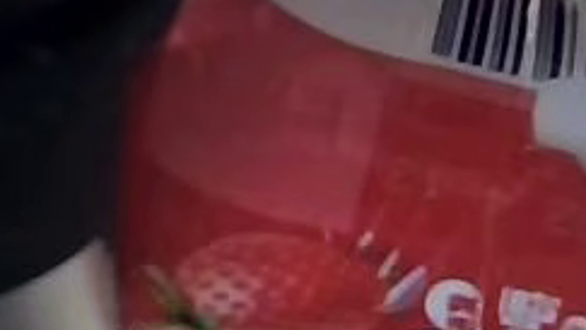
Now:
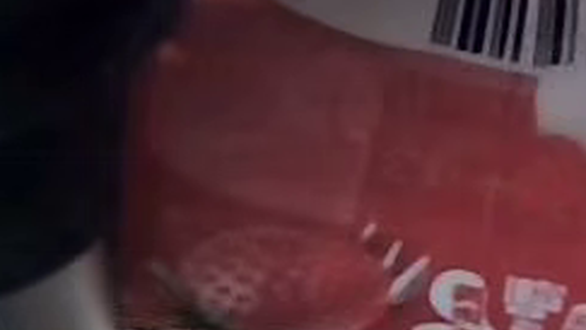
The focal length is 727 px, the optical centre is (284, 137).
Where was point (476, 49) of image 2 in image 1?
moved
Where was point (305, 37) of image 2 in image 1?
moved
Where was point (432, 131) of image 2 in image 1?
moved
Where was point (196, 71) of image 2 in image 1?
moved
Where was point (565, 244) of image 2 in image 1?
moved
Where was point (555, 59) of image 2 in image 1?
moved
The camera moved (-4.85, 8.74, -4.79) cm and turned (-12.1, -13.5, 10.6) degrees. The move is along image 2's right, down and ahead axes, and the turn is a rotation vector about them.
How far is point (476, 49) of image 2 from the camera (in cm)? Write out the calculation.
In image 1: it moved, so can't triangulate
Estimated depth ≈ 8.6 cm
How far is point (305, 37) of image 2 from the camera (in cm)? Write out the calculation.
In image 1: it moved, so can't triangulate
Estimated depth ≈ 8.4 cm
